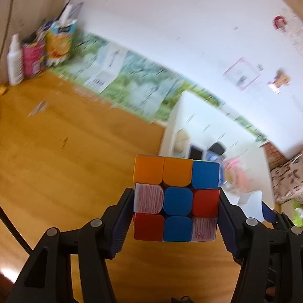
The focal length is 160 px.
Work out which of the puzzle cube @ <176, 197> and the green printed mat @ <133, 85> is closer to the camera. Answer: the puzzle cube
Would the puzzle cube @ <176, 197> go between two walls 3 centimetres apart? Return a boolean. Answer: true
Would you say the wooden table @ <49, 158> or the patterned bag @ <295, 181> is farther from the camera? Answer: the patterned bag
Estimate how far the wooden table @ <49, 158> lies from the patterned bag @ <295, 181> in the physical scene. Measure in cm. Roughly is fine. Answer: about 71 centimetres
